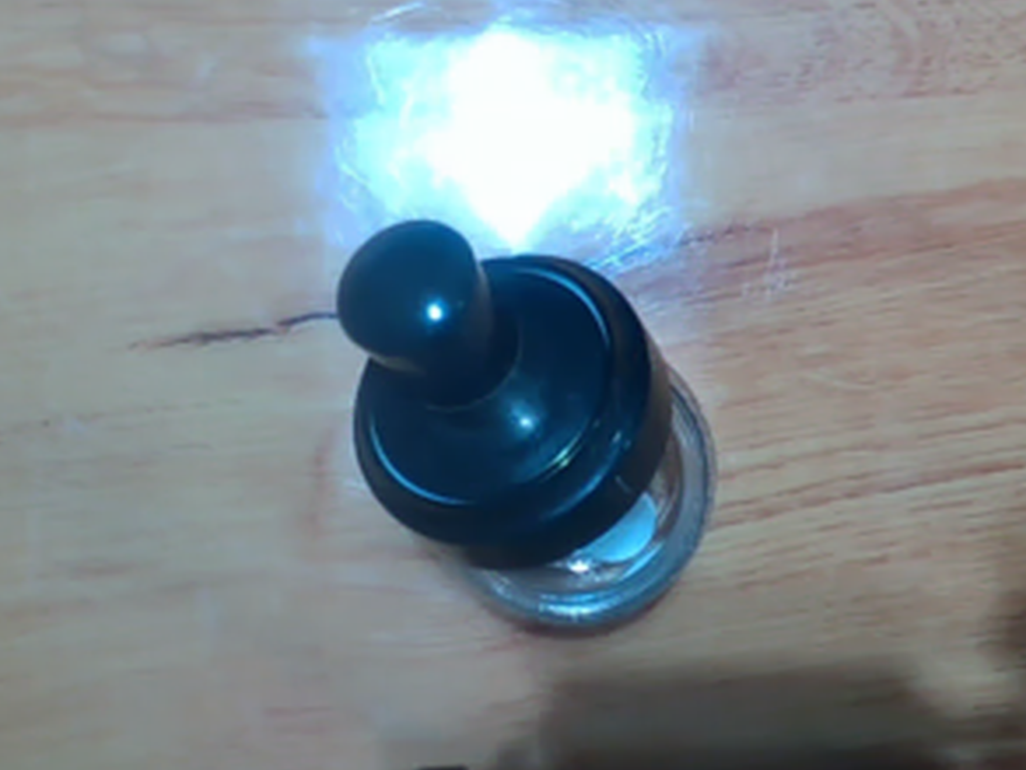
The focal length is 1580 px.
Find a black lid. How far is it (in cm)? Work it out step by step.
Position in the image: (516, 379)
Edge pixels: (355, 408), (660, 367)
Size in the image = √((660 − 355)² + (408 − 367)²) = 308 px
True size ≈ 6.1 cm
Depth = focal length × true size / size in the image = 1580 × 6.1 / 308 = 31.3 cm
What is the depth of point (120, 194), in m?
0.42
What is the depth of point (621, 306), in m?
0.32
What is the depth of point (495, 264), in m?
0.32
